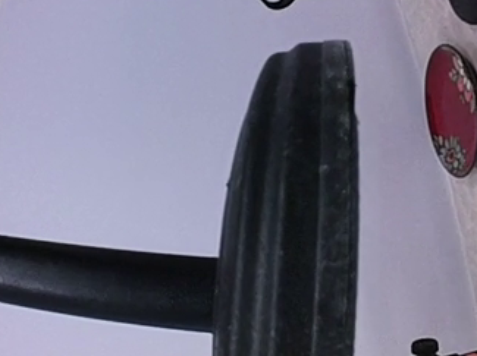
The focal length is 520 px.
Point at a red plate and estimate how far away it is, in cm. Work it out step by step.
Position in the image: (455, 101)
Edge pixels: (449, 46), (463, 176)
Apparent size = sqrt((463 - 449)**2 + (176 - 46)**2) = 131 px
Actual size ~ 15.4 cm
Distance = focal length * actual size / apparent size = 520 * 15.4 / 131 = 61.1 cm
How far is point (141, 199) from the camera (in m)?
0.703
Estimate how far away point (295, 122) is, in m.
0.066
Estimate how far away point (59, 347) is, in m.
0.629
